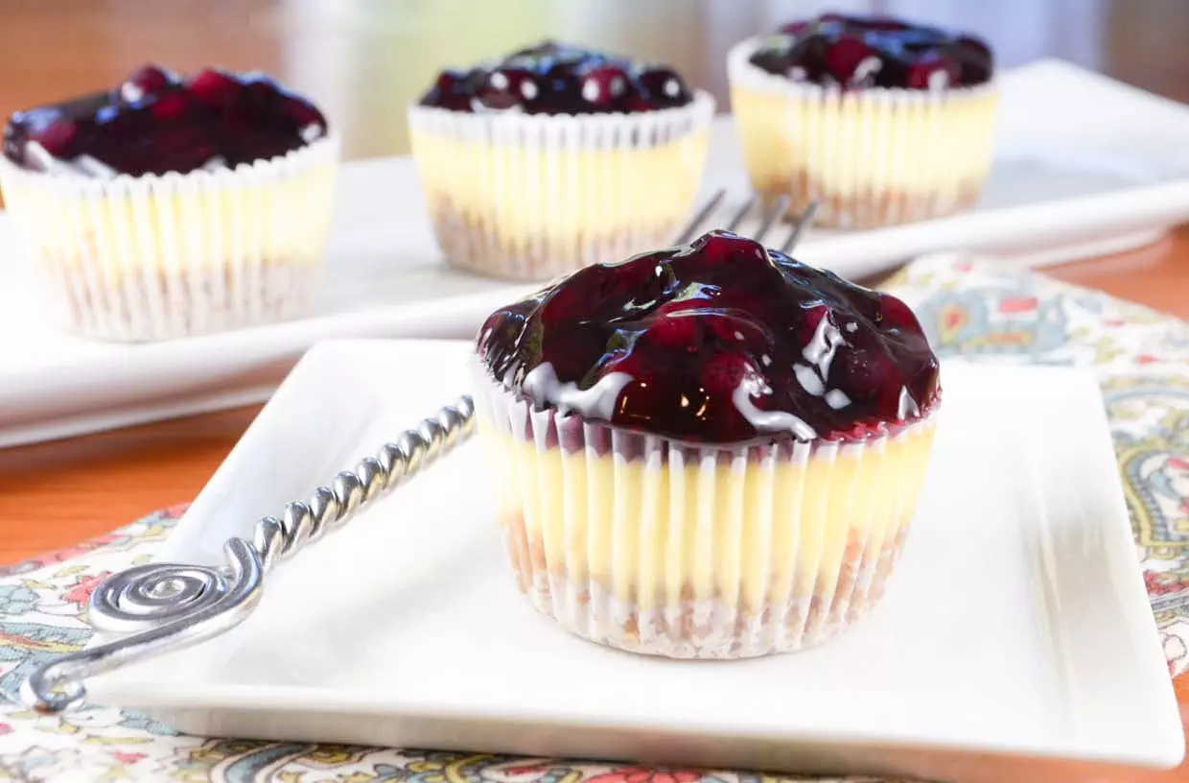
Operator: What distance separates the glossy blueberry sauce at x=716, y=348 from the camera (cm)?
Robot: 37.7 centimetres
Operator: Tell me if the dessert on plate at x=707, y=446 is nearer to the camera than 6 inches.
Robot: No
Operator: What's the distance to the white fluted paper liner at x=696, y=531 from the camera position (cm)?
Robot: 38.2 centimetres
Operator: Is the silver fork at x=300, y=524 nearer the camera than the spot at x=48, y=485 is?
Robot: Yes
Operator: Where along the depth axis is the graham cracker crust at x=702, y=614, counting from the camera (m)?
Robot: 0.388 metres
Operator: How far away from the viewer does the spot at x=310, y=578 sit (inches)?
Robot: 16.2 inches
